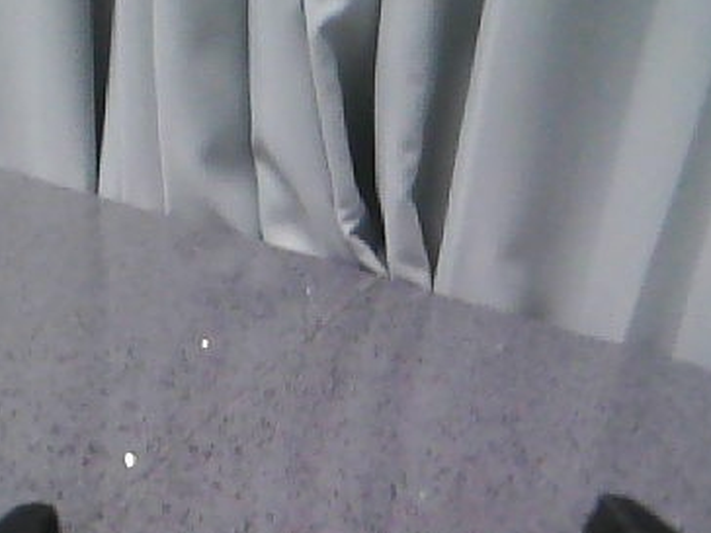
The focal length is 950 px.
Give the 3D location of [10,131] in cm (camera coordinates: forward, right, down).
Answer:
(62.3, -22.4, -8.7)

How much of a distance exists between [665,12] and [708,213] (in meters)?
0.104

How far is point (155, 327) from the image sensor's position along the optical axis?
44.4cm

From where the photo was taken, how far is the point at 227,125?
0.562m

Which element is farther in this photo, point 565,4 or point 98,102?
point 98,102

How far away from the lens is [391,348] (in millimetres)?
457

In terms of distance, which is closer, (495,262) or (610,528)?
(610,528)

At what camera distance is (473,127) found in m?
0.490

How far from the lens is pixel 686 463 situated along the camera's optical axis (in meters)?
0.393

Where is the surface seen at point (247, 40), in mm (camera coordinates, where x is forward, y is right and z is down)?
(552, -62, -129)

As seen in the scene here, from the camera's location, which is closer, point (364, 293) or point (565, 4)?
point (565, 4)

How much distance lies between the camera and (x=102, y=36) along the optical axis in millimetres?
599

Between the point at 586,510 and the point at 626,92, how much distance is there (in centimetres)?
22.9

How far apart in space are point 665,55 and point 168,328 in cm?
27.5

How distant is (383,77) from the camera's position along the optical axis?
19.55 inches

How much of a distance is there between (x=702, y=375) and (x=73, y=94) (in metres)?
0.401

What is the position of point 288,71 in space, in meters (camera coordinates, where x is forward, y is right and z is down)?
(0.518, -0.036, -0.105)

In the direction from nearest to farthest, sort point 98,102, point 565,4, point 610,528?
point 610,528, point 565,4, point 98,102

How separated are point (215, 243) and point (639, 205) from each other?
23.5 cm

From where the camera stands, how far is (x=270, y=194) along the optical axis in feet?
1.865

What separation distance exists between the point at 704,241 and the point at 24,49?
41.4cm

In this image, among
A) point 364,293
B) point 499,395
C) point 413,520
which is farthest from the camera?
point 364,293

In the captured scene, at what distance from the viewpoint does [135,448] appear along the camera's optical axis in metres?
0.348
